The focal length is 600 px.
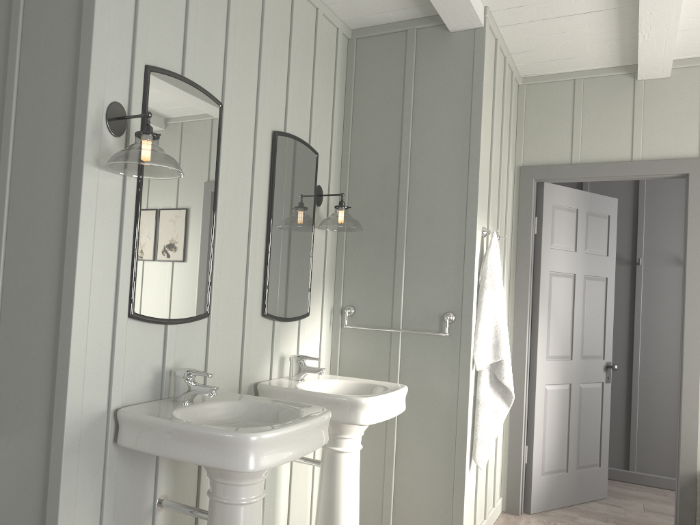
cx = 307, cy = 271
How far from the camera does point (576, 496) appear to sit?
402 centimetres

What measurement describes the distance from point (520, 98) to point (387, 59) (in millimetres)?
1145

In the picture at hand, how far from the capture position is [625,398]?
469 cm

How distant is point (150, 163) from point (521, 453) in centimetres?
307

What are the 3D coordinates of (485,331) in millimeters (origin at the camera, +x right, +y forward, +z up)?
(880, 3001, -294)

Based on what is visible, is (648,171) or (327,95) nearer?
(327,95)

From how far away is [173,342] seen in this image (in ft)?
7.05

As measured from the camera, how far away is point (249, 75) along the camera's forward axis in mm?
2536

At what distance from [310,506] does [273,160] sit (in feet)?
5.87

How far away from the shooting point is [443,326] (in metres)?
3.04

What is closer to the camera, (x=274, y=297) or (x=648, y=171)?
(x=274, y=297)

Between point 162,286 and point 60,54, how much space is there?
80cm

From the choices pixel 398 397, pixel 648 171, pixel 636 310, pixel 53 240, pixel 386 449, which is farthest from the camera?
pixel 636 310

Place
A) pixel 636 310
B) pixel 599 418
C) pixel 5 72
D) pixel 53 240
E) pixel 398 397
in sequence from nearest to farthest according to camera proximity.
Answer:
pixel 53 240, pixel 5 72, pixel 398 397, pixel 599 418, pixel 636 310

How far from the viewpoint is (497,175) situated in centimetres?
344

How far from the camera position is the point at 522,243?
3.84 metres

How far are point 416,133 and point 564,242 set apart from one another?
4.84ft

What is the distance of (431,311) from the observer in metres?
3.08

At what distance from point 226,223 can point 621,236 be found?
365 centimetres

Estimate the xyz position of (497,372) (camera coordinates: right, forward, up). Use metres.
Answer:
(0.96, 3.06, -0.51)

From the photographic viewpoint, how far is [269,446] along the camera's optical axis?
1725mm

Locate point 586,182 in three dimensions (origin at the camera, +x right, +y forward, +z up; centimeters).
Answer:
(226, 490, 72)

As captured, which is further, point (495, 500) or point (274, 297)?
point (495, 500)
